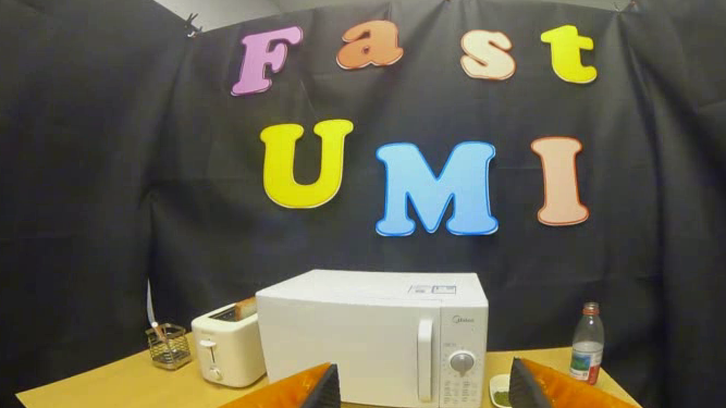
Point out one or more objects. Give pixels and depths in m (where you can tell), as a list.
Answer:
- clear plastic bottle [587,345]
- cream toaster [230,345]: 0.601 m
- small wire basket [168,346]
- white microwave [376,337]: 0.526 m

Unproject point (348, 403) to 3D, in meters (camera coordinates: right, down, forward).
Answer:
(-0.042, 0.403, 0.546)

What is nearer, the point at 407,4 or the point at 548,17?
the point at 548,17

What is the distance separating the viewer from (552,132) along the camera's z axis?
0.942 m

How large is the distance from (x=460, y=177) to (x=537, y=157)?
0.240 metres

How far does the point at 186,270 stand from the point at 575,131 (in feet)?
4.473

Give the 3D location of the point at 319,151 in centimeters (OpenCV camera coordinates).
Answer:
(-13.9, -18.6, 109.6)

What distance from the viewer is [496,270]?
91.1cm

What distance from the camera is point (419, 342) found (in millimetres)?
490

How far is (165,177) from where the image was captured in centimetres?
116.8

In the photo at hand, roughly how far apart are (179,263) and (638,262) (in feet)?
4.819

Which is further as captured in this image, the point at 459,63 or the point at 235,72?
the point at 235,72

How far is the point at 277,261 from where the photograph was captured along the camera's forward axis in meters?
1.068

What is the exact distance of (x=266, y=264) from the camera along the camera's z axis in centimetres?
107.3

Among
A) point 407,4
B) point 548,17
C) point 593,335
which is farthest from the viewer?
point 407,4

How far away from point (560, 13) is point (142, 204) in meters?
1.704

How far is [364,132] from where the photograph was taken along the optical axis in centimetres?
107.8

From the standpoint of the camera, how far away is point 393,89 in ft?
3.554
